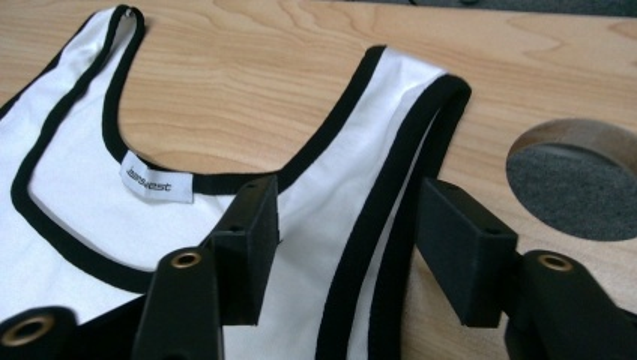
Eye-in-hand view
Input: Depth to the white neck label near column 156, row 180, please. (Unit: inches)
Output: 6.2 in
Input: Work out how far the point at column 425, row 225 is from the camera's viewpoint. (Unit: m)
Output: 0.096 m
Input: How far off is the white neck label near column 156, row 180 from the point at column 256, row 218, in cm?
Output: 10.4 cm
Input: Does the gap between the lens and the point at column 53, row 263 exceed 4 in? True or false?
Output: true
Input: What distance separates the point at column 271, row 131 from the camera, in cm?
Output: 16.4 cm
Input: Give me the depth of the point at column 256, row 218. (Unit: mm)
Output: 77 mm
